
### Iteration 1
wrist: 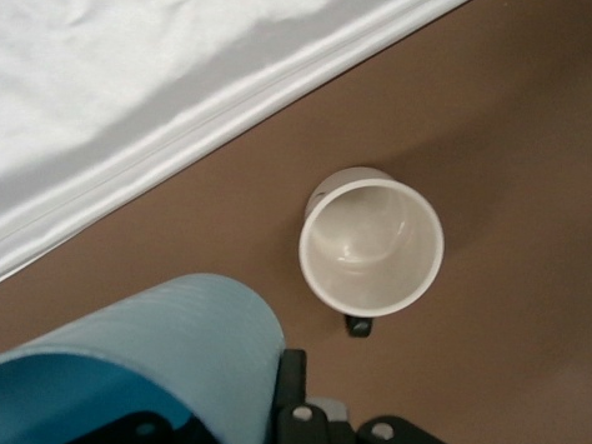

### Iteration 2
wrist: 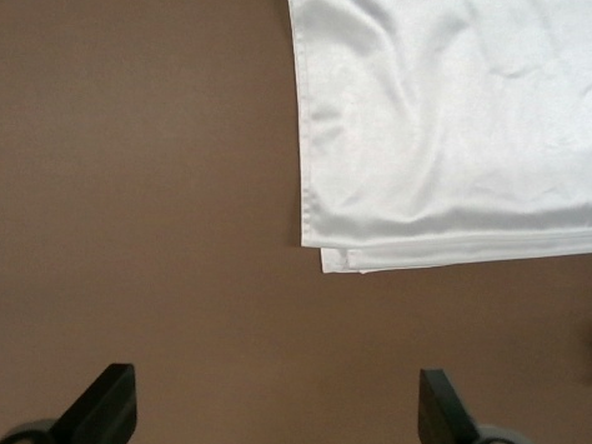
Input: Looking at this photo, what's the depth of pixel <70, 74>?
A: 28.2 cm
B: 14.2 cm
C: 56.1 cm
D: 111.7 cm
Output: C: 56.1 cm
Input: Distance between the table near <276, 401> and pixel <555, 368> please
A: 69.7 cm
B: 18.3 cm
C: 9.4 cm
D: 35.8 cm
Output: D: 35.8 cm
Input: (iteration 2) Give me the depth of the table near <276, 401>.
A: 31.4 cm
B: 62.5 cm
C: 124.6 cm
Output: B: 62.5 cm
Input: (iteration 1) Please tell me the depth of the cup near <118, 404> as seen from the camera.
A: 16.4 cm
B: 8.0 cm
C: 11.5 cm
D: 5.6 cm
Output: A: 16.4 cm
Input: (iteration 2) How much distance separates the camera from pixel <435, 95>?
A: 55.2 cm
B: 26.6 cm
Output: A: 55.2 cm
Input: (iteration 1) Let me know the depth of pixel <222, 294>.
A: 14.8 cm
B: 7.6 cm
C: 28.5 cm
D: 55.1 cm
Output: A: 14.8 cm
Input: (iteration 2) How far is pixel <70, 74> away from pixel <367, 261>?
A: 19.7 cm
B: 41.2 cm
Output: B: 41.2 cm
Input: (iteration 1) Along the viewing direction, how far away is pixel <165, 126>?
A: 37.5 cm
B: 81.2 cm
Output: A: 37.5 cm
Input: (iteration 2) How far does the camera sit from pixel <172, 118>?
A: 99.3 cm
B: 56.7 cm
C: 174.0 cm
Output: B: 56.7 cm
